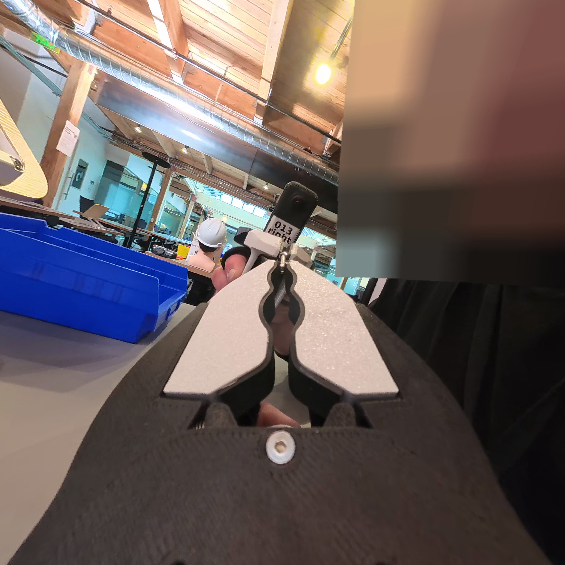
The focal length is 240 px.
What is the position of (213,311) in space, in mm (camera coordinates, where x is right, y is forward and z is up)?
(-26, 90, -11)

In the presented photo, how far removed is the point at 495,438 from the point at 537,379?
0.058 m

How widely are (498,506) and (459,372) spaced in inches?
9.98

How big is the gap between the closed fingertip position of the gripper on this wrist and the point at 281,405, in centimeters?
24.7

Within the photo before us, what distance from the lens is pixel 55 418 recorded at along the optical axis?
0.607ft

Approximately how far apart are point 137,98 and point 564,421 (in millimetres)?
5225

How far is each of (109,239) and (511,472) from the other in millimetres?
4202

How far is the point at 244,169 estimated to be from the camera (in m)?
4.184

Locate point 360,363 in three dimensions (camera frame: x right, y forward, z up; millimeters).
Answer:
(23, 71, -24)

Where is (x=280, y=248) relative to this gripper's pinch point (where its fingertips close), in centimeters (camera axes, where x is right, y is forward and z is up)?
(-0.2, 2.7, 1.4)

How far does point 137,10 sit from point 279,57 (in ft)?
6.321

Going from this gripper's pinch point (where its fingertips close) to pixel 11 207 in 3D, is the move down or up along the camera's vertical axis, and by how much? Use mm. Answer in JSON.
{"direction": "up", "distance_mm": 564}

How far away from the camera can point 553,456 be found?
6.46 inches

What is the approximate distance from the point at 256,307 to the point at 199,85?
4.813 m

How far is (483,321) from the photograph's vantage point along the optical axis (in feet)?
0.799

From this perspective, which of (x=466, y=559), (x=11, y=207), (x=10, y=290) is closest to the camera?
(x=466, y=559)

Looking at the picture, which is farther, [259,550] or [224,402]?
[224,402]

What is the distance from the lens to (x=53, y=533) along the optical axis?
0.041m

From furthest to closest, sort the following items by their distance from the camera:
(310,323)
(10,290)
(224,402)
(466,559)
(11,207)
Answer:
1. (11,207)
2. (10,290)
3. (310,323)
4. (224,402)
5. (466,559)

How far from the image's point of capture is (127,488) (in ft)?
0.142

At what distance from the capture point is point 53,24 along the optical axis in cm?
281.5

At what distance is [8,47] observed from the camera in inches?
139.12

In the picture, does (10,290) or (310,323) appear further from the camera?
(10,290)

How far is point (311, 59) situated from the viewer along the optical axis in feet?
9.131

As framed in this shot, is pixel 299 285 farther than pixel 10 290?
No

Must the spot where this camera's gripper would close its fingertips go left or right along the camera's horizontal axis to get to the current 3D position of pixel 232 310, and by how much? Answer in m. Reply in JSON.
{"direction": "left", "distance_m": 0.019}

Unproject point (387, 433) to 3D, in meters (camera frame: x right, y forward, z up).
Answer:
(0.024, 0.055, -0.035)
